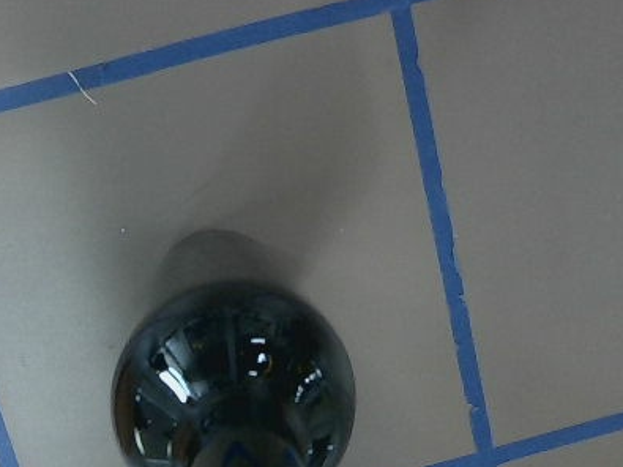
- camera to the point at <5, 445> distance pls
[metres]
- 0.350 metres.
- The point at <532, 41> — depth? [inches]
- 14.3 inches.
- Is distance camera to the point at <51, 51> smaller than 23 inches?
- Yes.
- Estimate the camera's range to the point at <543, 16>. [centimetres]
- 36.2 centimetres.
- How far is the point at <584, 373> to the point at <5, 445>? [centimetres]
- 30.1 centimetres.
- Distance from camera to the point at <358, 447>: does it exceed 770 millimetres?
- No.
